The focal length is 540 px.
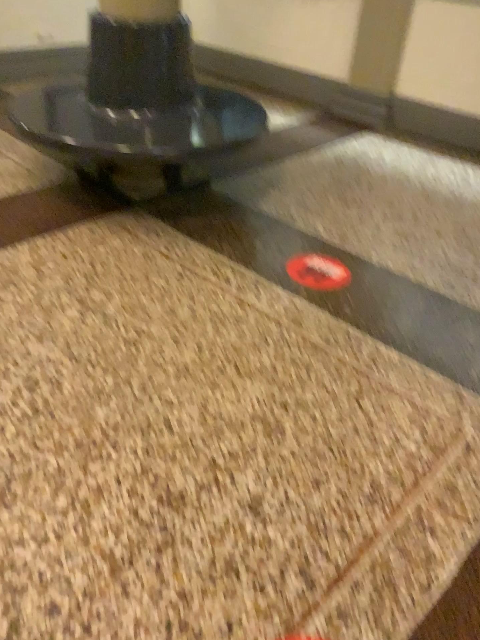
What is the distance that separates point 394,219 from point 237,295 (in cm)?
123

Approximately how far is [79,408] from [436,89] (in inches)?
147

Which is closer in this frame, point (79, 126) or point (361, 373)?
point (361, 373)

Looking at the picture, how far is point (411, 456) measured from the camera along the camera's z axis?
163 centimetres

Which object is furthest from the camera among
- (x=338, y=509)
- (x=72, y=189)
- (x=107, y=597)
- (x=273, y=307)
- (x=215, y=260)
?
(x=72, y=189)

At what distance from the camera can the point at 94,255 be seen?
246 centimetres

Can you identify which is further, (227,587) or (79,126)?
(79,126)

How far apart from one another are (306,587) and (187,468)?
0.45m

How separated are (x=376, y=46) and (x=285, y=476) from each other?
153 inches

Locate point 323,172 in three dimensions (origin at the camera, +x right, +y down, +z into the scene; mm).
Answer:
(561, -992, 3581)

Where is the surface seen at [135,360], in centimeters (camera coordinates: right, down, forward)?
(-37, 14, 189)

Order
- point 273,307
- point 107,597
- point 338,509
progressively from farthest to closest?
point 273,307 → point 338,509 → point 107,597

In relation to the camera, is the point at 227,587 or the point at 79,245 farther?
the point at 79,245

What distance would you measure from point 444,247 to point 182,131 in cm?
146

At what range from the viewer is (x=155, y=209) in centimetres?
290

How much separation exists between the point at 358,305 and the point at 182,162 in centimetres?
106

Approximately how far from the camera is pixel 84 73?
11.1 ft

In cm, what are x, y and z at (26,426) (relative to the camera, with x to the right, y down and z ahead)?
(-64, 32, 162)

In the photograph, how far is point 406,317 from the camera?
2227mm

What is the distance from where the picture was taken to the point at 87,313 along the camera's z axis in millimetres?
2095

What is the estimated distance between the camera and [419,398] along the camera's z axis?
184cm

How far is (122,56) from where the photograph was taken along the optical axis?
100 inches

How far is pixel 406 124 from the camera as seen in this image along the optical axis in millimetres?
4322
